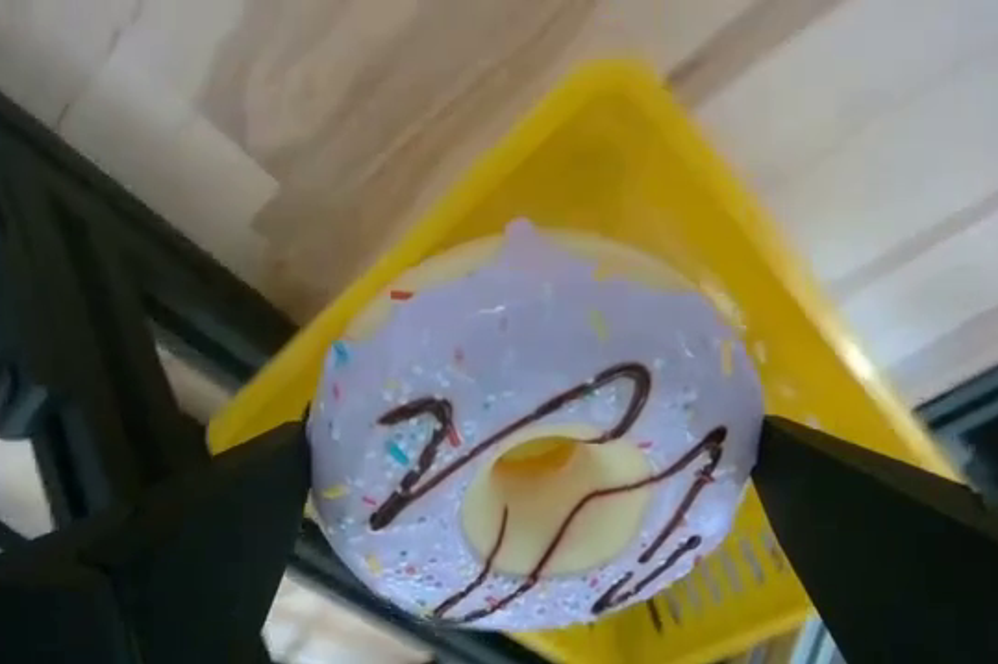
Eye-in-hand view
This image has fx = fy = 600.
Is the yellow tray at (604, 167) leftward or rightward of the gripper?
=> right
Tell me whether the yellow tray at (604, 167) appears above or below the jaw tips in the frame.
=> above
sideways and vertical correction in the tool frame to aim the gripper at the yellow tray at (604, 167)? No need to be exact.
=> right 0.02 m and up 0.04 m
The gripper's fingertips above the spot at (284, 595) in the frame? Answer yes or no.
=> yes
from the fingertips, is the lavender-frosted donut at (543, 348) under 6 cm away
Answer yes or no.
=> yes
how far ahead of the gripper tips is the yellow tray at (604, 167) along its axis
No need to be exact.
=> 0.05 m
